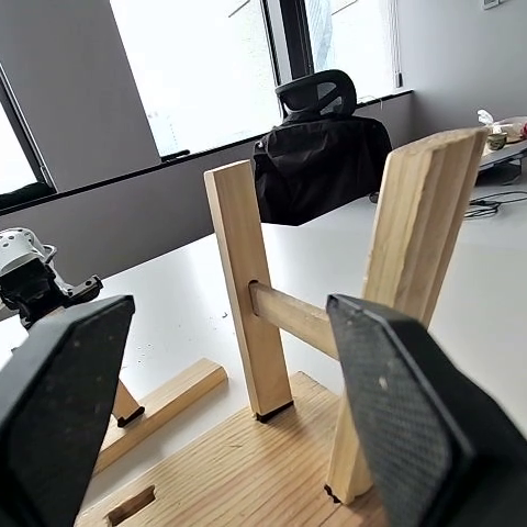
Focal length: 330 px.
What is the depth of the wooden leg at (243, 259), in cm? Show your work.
Actual size ≈ 21.4 cm
Endpoints: (227, 166), (270, 416)
Apparent size = √((270 − 227)² + (416 − 166)²) = 254 px
Depth = focal length × actual size ÷ apparent size = 330 × 21.4 ÷ 254 = 27.8 cm
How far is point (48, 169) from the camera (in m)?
1.277
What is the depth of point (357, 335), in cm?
8.6
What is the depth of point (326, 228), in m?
0.779
